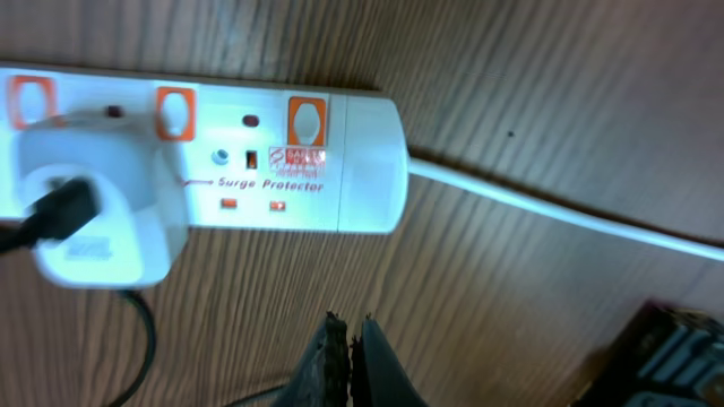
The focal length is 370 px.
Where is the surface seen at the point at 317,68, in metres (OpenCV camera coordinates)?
(-0.019, -0.062, 0.170)

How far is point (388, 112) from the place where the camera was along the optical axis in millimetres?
158

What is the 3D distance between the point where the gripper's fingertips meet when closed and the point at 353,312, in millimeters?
149

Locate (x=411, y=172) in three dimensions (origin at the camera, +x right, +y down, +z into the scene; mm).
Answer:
(26, -15, 184)

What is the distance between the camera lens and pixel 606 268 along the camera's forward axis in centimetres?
24.1

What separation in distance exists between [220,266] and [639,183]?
0.25 metres

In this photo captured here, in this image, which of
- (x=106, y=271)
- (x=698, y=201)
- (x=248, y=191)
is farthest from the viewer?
(x=698, y=201)

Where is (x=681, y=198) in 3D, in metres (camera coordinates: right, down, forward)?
(0.197, -0.002, 0.221)

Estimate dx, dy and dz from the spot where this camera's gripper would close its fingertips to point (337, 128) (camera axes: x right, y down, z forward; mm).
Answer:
(-9, -67, 64)

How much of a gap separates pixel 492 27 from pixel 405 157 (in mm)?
74

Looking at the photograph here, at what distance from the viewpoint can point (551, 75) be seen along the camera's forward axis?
0.18 m

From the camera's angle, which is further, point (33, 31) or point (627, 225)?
point (627, 225)

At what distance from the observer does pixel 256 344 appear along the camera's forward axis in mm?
243

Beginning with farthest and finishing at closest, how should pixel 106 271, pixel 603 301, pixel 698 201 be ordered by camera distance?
pixel 603 301 → pixel 698 201 → pixel 106 271

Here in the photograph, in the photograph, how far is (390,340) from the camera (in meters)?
0.25

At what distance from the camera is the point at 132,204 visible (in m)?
0.13

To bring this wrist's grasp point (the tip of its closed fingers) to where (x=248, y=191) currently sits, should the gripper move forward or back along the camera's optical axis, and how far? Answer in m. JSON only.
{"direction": "forward", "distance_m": 0.071}

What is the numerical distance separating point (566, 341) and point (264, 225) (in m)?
0.24

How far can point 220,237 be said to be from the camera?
20.5cm

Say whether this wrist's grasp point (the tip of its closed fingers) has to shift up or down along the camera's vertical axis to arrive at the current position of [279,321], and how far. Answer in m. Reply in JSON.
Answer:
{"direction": "down", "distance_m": 0.042}

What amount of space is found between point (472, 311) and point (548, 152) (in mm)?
115

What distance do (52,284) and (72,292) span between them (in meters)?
0.01

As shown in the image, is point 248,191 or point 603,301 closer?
point 248,191

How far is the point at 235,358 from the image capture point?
0.25m

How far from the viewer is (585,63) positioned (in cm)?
18.1

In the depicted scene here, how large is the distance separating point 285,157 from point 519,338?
0.22m

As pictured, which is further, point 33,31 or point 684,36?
point 684,36
